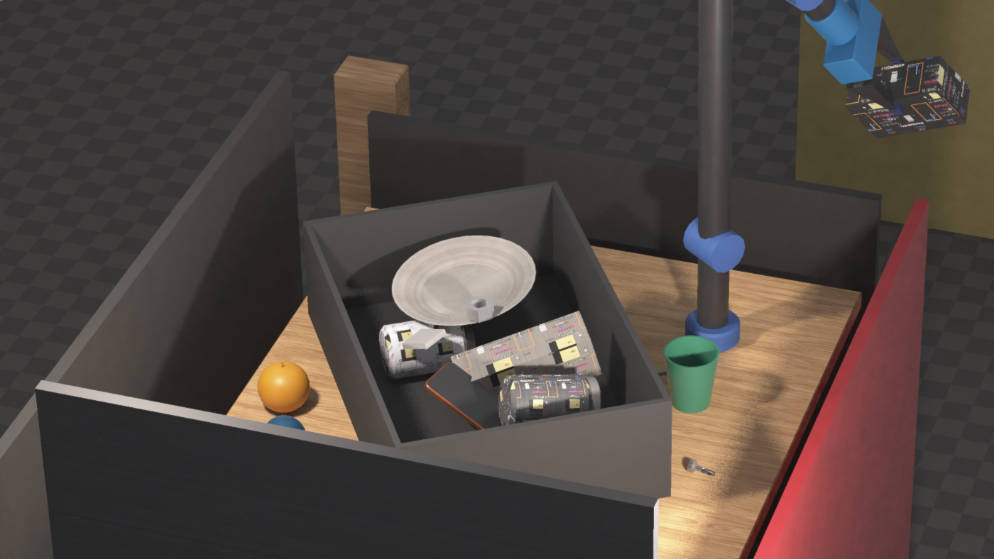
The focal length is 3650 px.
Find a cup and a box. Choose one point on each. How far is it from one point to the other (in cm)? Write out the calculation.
Cup: at (691, 372), depth ≈ 534.8 cm
Box: at (918, 97), depth ≈ 549.5 cm
Offset across the image ≈ 53.9 cm
Depth offset = 549.5 − 534.8 = 14.7 cm
Distance = √(offset across the image² + depth offset²) = √(53.9² + 14.7²) = 55.9 cm
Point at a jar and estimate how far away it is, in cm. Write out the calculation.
Position in the image: (422, 358)
Opposite edges: (380, 353), (475, 338)
Apparent span = √((475 − 380)² + (353 − 338)²) = 96 px
Actual span ≈ 14.3 cm
Depth = focal length × actual span / apparent span = 3650 × 14.3 / 96 = 543.7 cm
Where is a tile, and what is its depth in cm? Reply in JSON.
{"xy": [424, 338], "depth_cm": 540.0}
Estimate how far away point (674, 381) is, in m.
5.38
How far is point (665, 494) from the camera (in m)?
5.23
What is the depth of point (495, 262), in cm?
555.2
